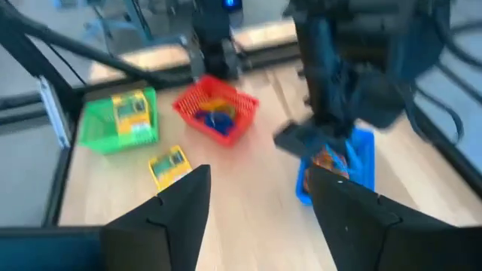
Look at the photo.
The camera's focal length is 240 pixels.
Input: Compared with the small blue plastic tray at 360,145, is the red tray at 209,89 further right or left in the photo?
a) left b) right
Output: a)
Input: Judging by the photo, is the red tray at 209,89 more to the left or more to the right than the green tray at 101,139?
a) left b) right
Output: b)
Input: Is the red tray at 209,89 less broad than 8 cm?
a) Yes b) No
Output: b)
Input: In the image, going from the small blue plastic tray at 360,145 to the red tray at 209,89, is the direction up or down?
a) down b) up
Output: b)
